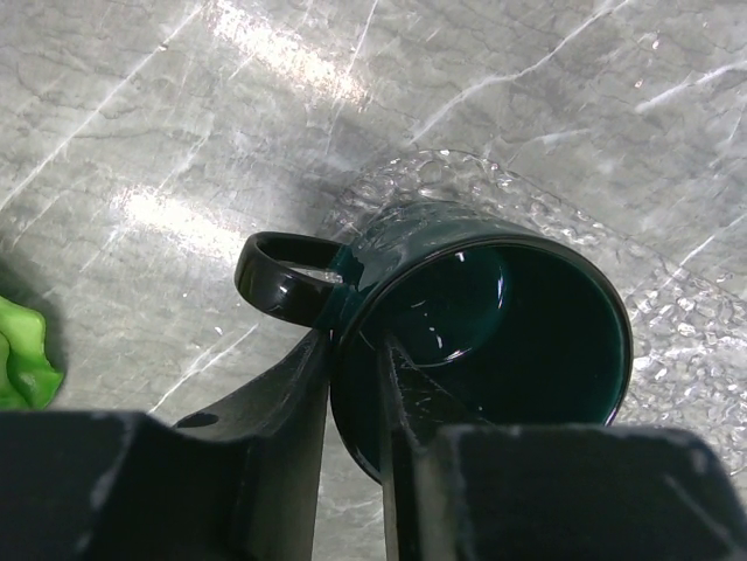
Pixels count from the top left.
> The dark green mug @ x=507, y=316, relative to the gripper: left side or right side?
right
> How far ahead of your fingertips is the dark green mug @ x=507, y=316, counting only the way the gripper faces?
35 mm
